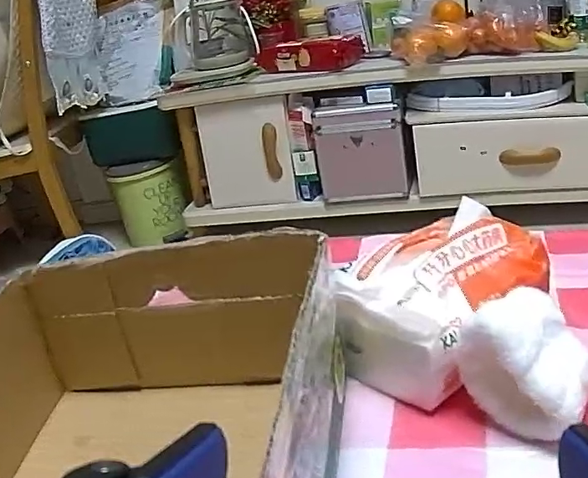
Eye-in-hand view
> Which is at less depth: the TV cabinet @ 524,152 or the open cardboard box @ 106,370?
the open cardboard box
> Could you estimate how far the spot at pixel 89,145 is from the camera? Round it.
165cm
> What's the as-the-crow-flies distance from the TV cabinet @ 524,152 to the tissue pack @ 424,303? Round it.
110cm
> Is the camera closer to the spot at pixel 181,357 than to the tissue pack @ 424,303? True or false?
false
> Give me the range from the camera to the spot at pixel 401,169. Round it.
138cm
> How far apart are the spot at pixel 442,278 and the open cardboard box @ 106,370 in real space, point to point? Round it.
22cm
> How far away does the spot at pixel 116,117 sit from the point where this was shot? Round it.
158cm
